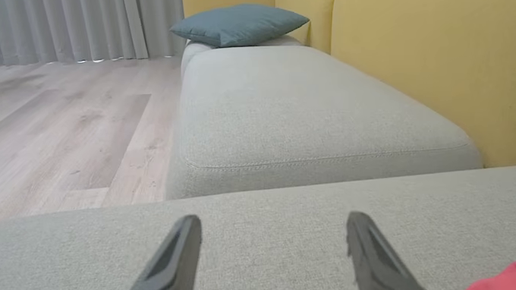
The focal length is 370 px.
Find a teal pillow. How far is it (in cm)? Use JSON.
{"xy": [246, 23], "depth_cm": 157.9}
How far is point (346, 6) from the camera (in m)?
1.357
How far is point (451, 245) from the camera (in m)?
0.316
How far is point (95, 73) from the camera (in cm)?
287.4
